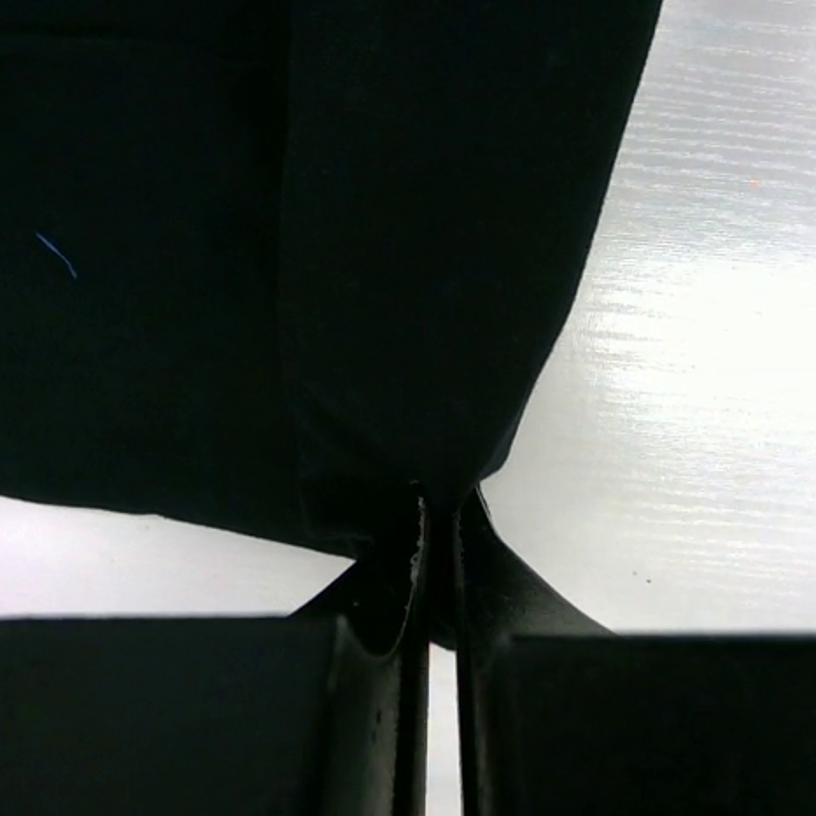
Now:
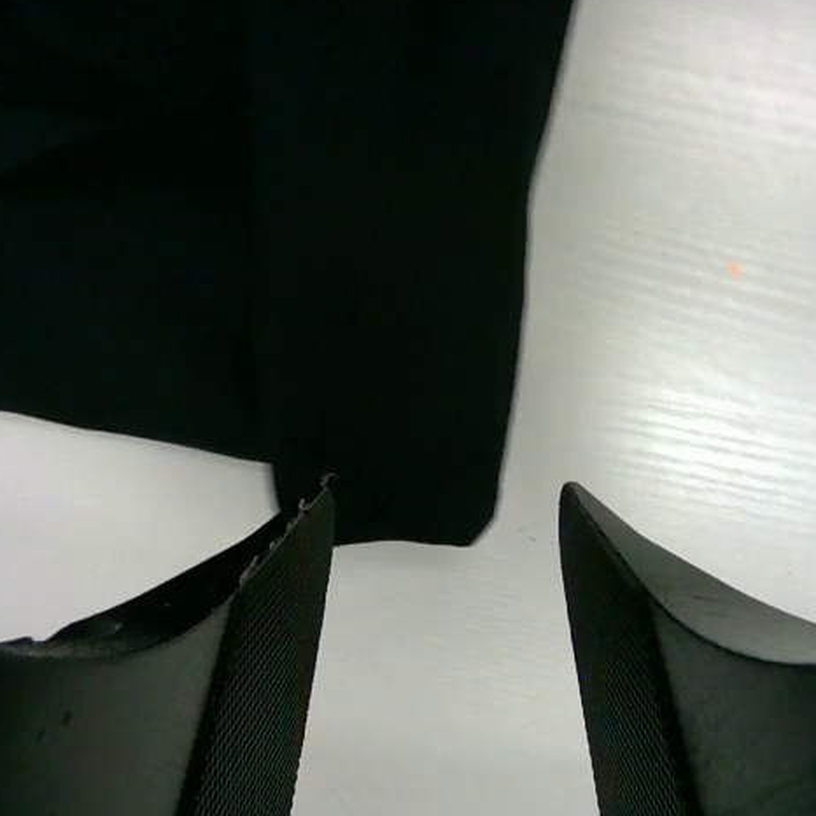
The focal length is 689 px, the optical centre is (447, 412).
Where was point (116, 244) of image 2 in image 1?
[54, 283]
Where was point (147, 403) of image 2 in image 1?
[135, 476]
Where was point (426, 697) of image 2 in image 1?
hidden
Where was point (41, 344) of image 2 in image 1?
out of view
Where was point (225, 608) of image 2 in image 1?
on the gripper
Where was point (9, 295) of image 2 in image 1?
out of view
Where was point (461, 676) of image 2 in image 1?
hidden
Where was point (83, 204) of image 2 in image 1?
out of view
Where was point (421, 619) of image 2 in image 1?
hidden
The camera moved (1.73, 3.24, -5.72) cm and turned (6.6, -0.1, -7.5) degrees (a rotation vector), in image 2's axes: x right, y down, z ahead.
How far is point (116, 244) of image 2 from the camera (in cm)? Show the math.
In image 1: (54, 283)
Lens distortion: small
With the camera's turn undone = (54, 283) rotated by (-6.6, 0.1, 7.5) degrees = (78, 315)
Disparity in y = 315 - 244 = 71 px
Pixels from centre = 315 - 412 = -97 px
Depth = (focal length · move down - pixels from centre · move ahead) / disparity = (689 · 3.24 - (-97) · (-5.72)) / 71 = (2232.36 - 554.84) / 71 = 1677.52 / 71 = 23.6 cm
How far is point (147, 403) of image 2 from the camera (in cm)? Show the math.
In image 1: (135, 476)
Lens distortion: small
With the camera's turn undone = (135, 476) rotated by (-6.6, 0.1, 7.5) degrees = (121, 515)
Disparity in y = 515 - 403 = 112 px
Pixels from centre = 515 - 412 = 103 px
Depth = (focal length · move down - pixels from centre · move ahead) / disparity = (689 · 3.24 - 103 · (-5.72)) / 112 = (2232.36 - (-589.16)) / 112 = 2821.52 / 112 = 25.2 cm
